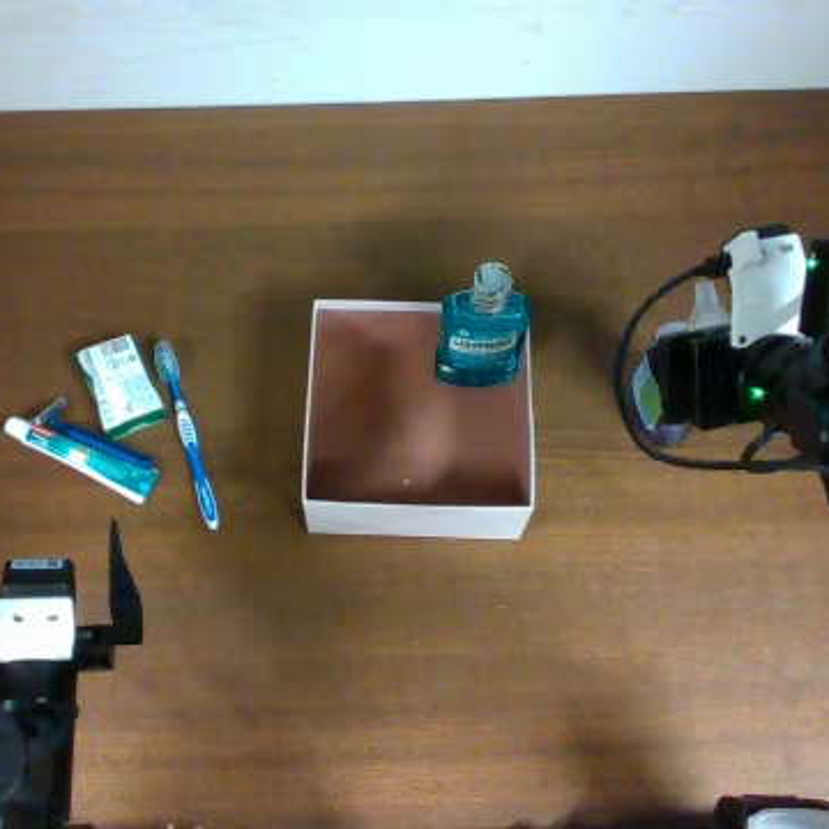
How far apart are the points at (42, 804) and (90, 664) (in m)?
0.108
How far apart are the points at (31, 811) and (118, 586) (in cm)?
15.5
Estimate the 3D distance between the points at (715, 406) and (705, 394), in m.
0.011
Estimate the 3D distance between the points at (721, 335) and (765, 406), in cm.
6.3
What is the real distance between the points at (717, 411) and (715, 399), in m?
0.009
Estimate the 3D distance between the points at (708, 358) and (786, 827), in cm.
30.0
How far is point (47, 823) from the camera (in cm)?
65.8
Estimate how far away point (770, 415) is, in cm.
68.3
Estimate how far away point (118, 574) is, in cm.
72.9
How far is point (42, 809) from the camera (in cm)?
65.0
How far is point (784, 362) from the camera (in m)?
0.668
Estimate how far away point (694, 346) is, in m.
0.715
